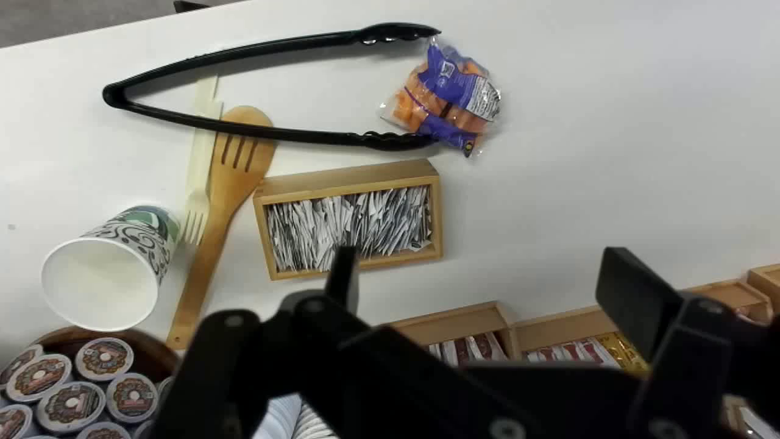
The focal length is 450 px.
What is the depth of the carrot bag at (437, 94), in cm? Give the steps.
Physical size ~ 9.3 cm
Edge pixels: (409, 76), (486, 127)
Size in pixels = sqrt((486 - 409)**2 + (127 - 76)**2) = 92 px
Distance = focal length * physical size / size in pixels = 450 * 9.3 / 92 = 45.5 cm
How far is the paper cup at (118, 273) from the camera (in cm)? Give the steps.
Physical size ~ 8.7 cm
Edge pixels: (95, 229), (142, 319)
Size in pixels = sqrt((142 - 95)**2 + (319 - 229)**2) = 102 px
Distance = focal length * physical size / size in pixels = 450 * 8.7 / 102 = 38.4 cm
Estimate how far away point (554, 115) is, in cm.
48.2
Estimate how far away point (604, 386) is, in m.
0.090
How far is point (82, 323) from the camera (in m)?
0.392
